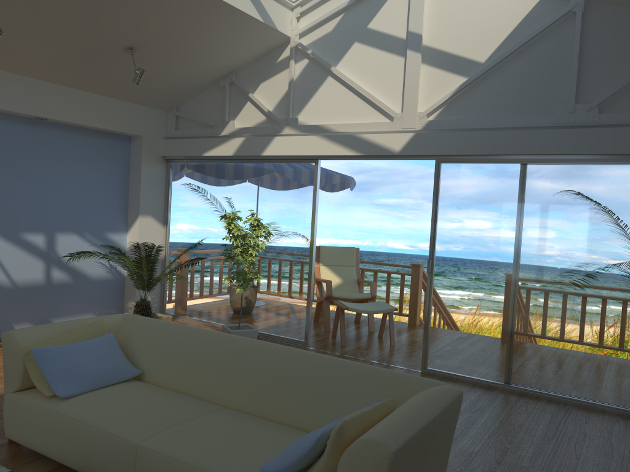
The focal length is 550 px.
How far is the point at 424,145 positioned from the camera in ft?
16.2

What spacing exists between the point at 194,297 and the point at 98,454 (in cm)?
405

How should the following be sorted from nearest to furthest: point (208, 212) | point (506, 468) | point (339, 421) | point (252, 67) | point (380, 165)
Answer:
1. point (339, 421)
2. point (506, 468)
3. point (252, 67)
4. point (208, 212)
5. point (380, 165)

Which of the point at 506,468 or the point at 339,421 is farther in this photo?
the point at 506,468

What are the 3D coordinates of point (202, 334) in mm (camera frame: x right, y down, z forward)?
(-685, 599, 3329)

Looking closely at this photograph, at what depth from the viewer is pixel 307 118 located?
572 cm

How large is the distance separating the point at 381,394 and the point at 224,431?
0.77m

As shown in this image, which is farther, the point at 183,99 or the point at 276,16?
the point at 183,99

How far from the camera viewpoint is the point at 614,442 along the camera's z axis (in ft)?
12.0

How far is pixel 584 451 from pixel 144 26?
15.8ft

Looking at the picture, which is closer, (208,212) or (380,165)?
(208,212)

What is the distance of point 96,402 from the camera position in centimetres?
286

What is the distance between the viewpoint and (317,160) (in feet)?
18.6

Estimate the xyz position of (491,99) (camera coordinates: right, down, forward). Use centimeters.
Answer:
(153, -119, 474)

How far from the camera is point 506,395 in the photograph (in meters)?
4.52

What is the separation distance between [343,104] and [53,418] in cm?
388

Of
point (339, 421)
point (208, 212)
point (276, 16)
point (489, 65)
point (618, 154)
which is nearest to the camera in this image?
point (339, 421)

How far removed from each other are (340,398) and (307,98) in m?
3.77

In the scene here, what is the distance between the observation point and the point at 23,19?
4.40m

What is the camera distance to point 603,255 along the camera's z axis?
168 inches

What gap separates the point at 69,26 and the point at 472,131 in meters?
3.56

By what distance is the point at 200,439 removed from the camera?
8.16ft

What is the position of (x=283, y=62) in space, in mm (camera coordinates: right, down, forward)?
(-334, -1869, 5868)
